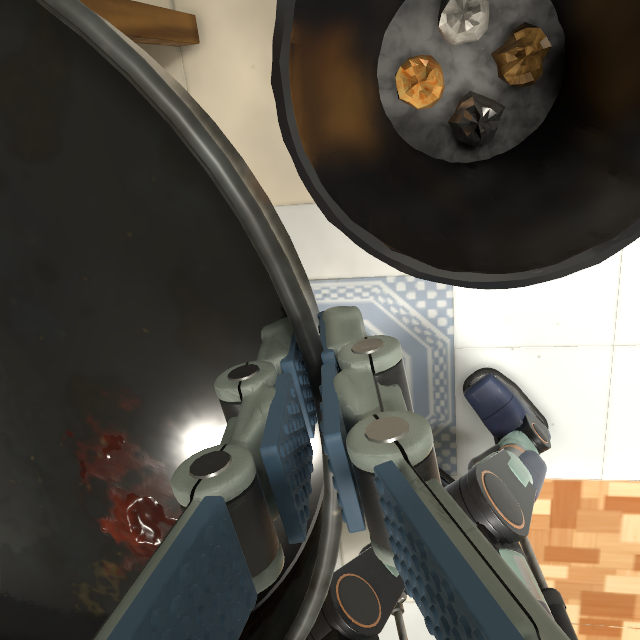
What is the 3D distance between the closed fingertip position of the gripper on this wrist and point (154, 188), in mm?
76

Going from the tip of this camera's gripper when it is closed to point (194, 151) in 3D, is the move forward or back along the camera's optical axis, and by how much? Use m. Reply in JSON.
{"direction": "back", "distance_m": 0.033}

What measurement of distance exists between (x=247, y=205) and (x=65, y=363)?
0.113 m

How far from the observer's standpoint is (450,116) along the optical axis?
97.8cm

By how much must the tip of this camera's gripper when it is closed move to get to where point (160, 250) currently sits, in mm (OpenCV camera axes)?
(-51, -38, 19)

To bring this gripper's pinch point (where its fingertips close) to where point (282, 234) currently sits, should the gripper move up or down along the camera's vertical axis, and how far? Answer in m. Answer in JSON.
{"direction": "up", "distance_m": 0.040}

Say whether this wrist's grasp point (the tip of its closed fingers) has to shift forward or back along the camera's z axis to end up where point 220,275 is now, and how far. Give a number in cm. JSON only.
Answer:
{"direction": "forward", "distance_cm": 1.9}

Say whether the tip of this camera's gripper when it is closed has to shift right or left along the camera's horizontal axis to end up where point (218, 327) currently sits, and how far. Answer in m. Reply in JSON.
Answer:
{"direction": "left", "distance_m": 0.033}

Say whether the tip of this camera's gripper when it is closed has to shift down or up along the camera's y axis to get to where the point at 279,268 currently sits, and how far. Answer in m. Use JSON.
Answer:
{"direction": "up", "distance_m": 0.028}

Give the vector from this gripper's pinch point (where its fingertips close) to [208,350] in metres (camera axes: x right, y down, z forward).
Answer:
(-0.037, -0.005, 0.030)

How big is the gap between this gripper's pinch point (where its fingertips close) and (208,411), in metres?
0.058

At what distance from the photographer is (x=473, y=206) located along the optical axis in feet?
2.545

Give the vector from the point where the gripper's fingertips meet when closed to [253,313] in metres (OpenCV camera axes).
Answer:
(-0.021, -0.018, 0.022)

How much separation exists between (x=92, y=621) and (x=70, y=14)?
247 mm

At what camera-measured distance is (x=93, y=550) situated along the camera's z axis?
9.74 inches

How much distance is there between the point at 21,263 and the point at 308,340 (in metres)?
0.113

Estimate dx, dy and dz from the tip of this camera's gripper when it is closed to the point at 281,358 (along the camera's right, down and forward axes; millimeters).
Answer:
(-10, -5, -15)

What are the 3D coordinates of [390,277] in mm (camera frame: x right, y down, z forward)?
(132, -80, 1108)

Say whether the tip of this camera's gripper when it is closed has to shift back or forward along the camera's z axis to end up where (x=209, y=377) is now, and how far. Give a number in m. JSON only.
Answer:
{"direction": "forward", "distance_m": 0.035}

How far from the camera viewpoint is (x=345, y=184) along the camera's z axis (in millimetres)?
627
